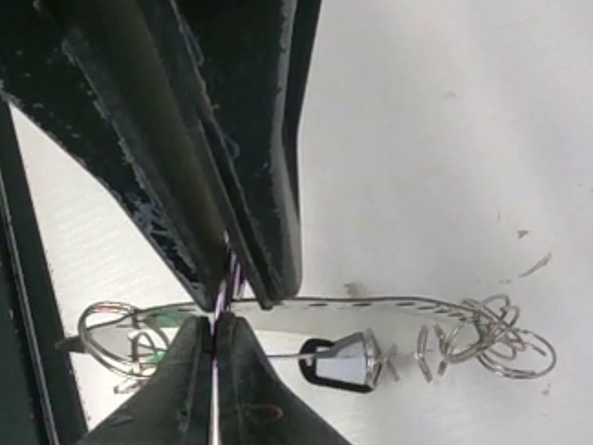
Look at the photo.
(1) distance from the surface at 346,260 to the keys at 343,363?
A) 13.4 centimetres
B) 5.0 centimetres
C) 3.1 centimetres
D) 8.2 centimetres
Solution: B) 5.0 centimetres
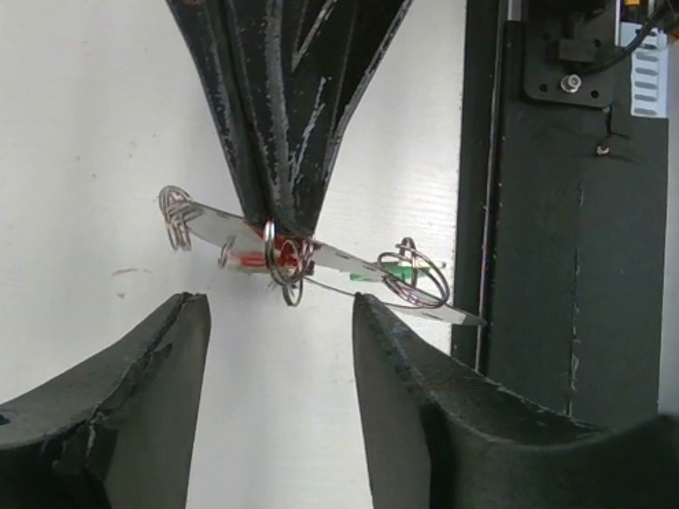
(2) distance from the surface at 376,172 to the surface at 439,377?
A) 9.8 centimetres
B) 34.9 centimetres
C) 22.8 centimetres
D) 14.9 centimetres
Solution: B) 34.9 centimetres
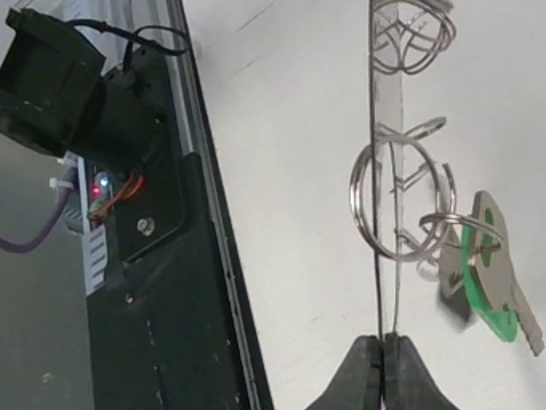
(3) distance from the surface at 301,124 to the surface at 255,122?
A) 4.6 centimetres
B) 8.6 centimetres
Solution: A) 4.6 centimetres
